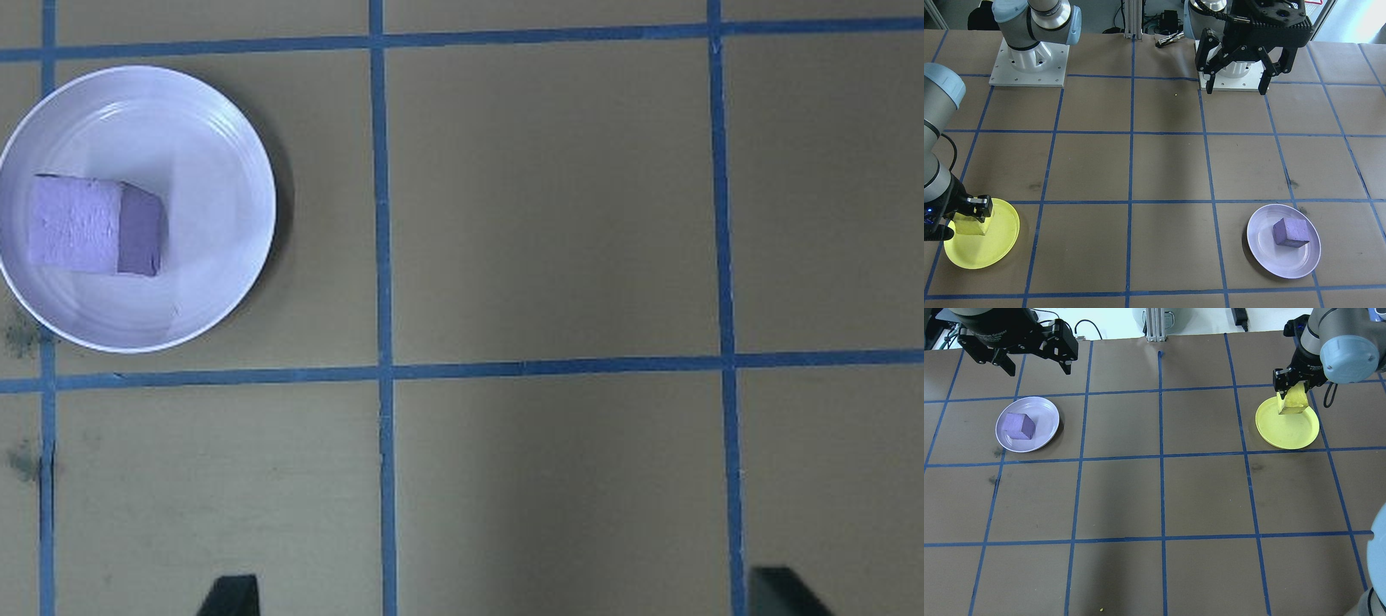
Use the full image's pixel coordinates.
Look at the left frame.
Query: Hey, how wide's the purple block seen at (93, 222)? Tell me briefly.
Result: Approximately 6 centimeters.
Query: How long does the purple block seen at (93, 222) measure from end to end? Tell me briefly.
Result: Around 8 centimeters long.
